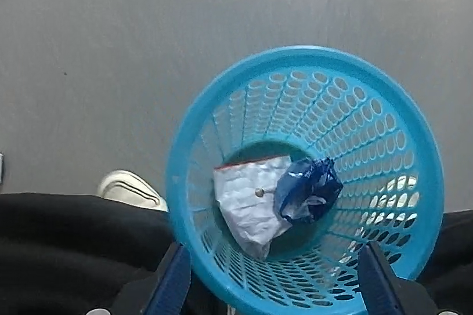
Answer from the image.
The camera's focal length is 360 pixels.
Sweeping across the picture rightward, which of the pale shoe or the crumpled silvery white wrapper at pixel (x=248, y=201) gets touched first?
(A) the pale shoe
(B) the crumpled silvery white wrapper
A

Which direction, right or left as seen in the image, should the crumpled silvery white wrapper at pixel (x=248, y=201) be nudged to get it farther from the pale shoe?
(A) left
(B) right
B

